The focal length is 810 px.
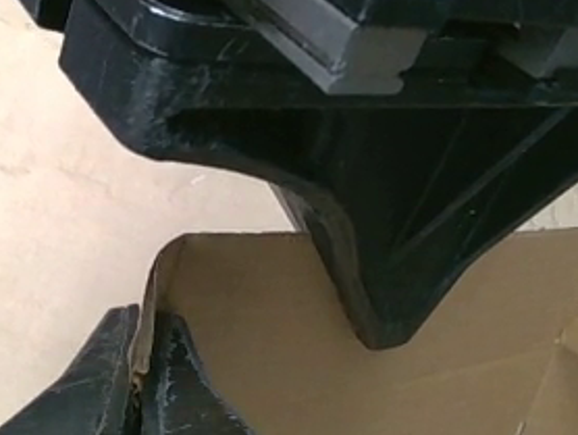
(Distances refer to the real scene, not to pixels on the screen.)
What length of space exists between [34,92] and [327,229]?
399mm

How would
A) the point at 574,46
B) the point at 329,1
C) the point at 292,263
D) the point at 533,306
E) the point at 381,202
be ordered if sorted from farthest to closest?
the point at 533,306
the point at 292,263
the point at 381,202
the point at 574,46
the point at 329,1

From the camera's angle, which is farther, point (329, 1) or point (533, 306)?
point (533, 306)

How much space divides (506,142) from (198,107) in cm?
6.8

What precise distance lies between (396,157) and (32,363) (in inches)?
13.09

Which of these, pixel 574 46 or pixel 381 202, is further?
pixel 381 202

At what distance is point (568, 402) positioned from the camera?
0.276 metres

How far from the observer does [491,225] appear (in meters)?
0.165

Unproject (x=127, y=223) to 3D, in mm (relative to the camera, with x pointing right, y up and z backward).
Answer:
(-91, -3, -447)

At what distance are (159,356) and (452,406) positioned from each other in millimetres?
142

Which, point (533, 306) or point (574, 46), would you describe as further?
point (533, 306)

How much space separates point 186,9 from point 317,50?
15mm

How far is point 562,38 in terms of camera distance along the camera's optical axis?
0.102 metres

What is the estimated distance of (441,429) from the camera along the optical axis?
24.0 cm

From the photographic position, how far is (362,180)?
137mm

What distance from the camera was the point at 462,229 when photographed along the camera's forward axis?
165 millimetres

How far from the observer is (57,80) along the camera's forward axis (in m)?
0.495

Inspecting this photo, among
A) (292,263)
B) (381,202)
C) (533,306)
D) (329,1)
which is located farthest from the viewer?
(533,306)

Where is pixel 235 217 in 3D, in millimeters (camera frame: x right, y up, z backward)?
(-30, 0, -441)

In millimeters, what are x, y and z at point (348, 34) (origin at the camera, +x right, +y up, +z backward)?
(5, 16, -73)

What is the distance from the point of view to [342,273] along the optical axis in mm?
155

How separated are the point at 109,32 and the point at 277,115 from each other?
0.030 meters

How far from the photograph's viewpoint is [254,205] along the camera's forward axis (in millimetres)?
443
